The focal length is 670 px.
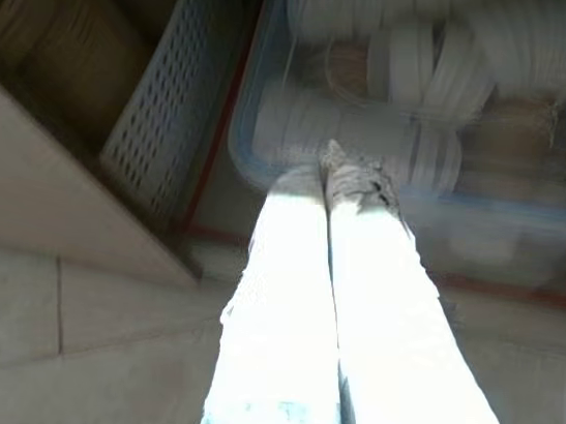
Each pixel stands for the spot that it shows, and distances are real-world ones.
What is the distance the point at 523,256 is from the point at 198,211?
359 millimetres

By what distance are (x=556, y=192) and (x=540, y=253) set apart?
10.5 cm

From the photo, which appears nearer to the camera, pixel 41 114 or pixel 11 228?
pixel 41 114

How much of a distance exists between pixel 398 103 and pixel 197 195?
31.1cm

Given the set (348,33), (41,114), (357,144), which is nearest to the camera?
(41,114)

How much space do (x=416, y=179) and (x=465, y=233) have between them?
0.102 metres

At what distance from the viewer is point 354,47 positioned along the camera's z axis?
0.559 meters

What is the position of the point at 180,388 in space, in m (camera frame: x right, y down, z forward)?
(-0.117, 0.201, 0.755)

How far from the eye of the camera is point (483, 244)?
56.0 cm

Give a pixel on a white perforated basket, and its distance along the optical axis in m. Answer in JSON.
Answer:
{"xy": [169, 111], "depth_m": 0.647}

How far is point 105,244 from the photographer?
0.659m

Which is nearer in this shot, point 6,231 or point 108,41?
point 108,41

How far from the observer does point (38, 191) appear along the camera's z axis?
535mm

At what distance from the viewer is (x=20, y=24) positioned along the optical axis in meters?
0.462

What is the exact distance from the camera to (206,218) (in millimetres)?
755

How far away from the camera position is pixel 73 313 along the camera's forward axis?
81.1 centimetres

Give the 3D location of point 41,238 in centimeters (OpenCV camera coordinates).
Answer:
(-26.4, 2.9, 72.1)

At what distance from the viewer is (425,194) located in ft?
1.546
